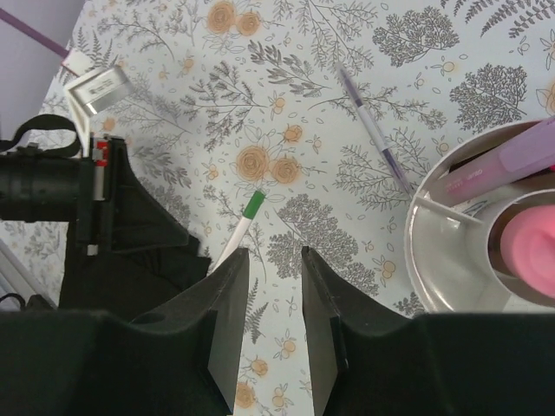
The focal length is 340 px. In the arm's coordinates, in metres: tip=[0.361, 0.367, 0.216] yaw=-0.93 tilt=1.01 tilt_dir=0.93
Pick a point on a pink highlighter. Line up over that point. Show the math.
Pink highlighter: at (525, 155)
Going straight down, the gripper lands at: (361, 246)
Error right in the picture ≈ 0.111 m
Error up in the picture ≈ 0.053 m
Picture right, in the arm's axes = (cos(yaw), sin(yaw)) = (cos(-0.93), sin(-0.93)) = (0.598, -0.802)
Picture up, in the arm's axes = (-sin(yaw), cos(yaw)) = (0.802, 0.598)
Move = error right × picture right + error up × picture up = 0.111 × (0.598, -0.802) + 0.053 × (0.802, 0.598) = (0.109, -0.057) m
Goal = tip + move = (0.361, 0.367) + (0.109, -0.057) = (0.470, 0.310) m
Length of the move = √(0.109² + (-0.057)²) = 0.123 m
Lined up before moving (within 0.02 m)? 0.123 ≥ 0.02, so no
